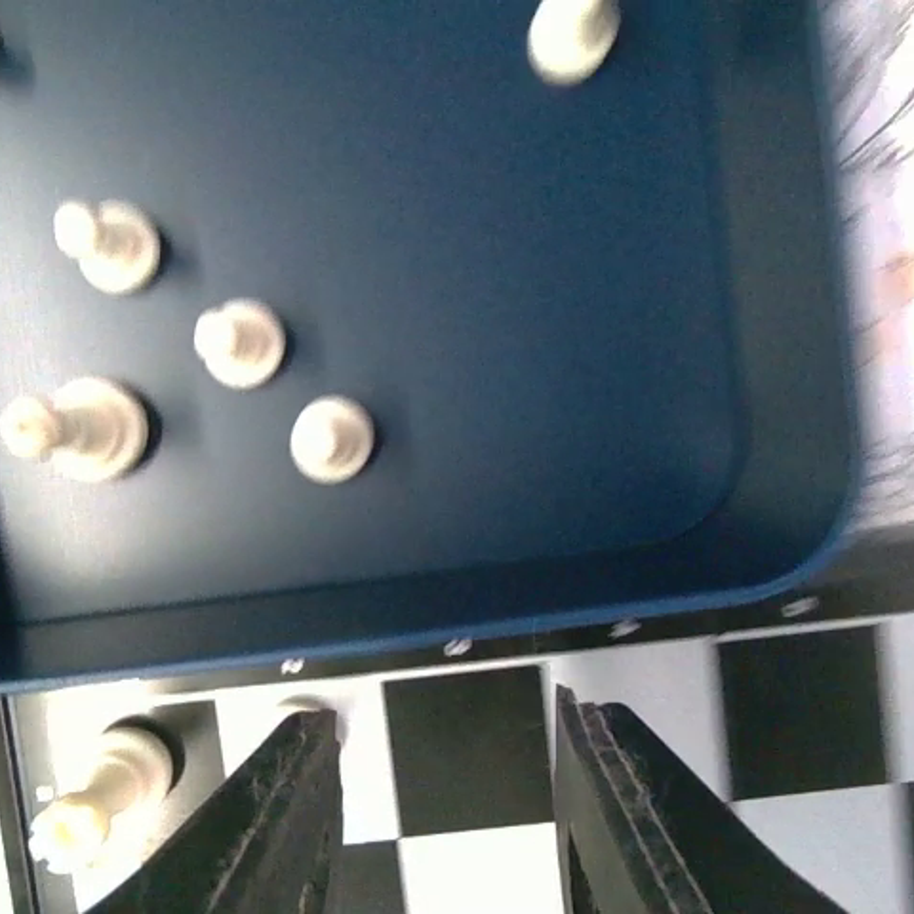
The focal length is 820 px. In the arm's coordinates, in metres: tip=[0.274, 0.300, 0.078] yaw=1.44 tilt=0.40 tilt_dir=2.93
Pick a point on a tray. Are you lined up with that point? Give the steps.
Tray: pixel (398, 638)
Where the gripper would land: (458, 630)
Gap right in the picture: about -0.008 m
Gap up in the picture: about 0.009 m
Picture right, in the arm's axes = (cos(yaw), sin(yaw)) = (cos(1.44), sin(1.44)) = (0.130, 0.991)
Picture up, in the arm's axes = (-sin(yaw), cos(yaw)) = (-0.991, 0.130)
Move = gap right * picture right + gap up * picture up = -0.008 * (0.130, 0.991) + 0.009 * (-0.991, 0.130) = (-0.010, -0.007) m
New position = tip + move = (0.274, 0.300) + (-0.010, -0.007) = (0.264, 0.293) m
Distance to move = sqrt((-0.010)^2 + (-0.007)^2) = 0.012 m
Lined up (within 0.02 m)? 0.012 < 0.02, so yes
